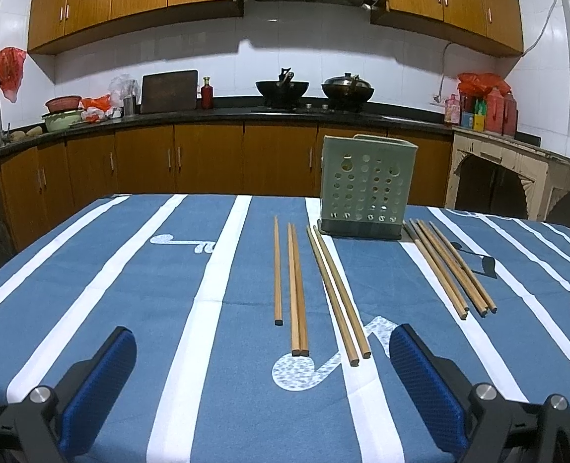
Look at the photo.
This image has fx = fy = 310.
depth reading for the point at (513, 354) (cm) ... 22
nearest pick (the point at (472, 57), the point at (356, 368)) ... point at (356, 368)
depth of the point at (78, 99) (cm) ... 175
sensor-to-point at (333, 96) distance (cm) ... 170
the point at (304, 455) ↔ the point at (472, 57) distance (cm) ... 269
sensor-to-point at (304, 455) distance (cm) ... 15
distance from the point at (513, 354) to the point at (379, 214) (cm) ... 27
3D distance between the point at (356, 368) and the point at (333, 96) (cm) ... 176
